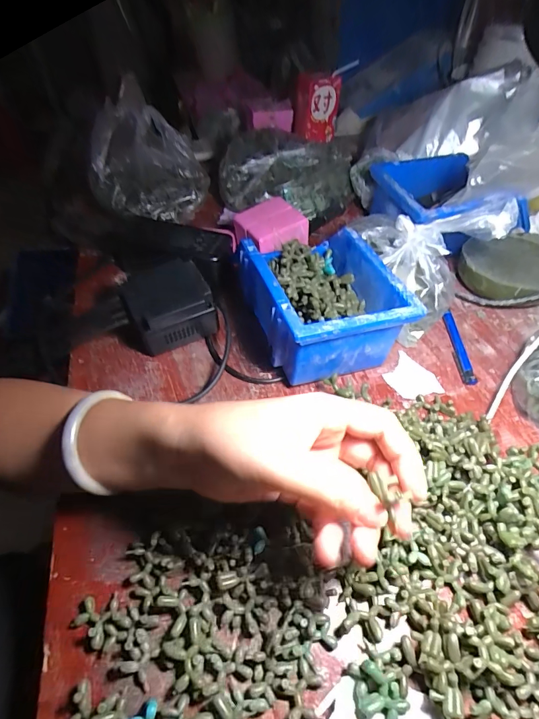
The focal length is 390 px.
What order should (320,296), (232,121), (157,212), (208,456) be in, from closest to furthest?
(208,456) < (320,296) < (157,212) < (232,121)

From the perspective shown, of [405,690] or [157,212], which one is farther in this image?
[157,212]

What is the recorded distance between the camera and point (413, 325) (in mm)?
414

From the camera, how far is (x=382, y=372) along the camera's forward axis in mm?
388

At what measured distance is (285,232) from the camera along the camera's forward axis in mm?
455

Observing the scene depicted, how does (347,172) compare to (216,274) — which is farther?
(347,172)

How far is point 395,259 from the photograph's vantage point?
423 millimetres

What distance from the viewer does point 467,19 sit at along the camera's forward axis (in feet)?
2.277

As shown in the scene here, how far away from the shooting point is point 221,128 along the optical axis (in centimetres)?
77.4

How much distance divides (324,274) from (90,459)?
28.5 centimetres

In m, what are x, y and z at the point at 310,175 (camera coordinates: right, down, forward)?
(0.057, -0.254, 0.553)

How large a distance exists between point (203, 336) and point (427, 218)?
0.907 ft

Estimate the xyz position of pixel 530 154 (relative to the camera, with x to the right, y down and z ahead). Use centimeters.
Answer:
(24.8, -19.4, 38.5)

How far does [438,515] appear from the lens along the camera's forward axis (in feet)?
0.898

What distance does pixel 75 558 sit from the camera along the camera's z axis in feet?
0.867

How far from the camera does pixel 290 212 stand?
1.560 ft

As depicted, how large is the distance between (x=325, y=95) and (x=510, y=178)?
0.402 meters

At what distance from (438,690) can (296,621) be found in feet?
0.270

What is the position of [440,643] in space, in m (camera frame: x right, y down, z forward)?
(0.098, 0.164, 0.224)

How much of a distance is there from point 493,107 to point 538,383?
1.306 feet

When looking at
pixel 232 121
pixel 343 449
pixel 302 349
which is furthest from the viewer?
pixel 232 121

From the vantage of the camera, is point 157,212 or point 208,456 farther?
point 157,212

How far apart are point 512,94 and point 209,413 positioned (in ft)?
1.863
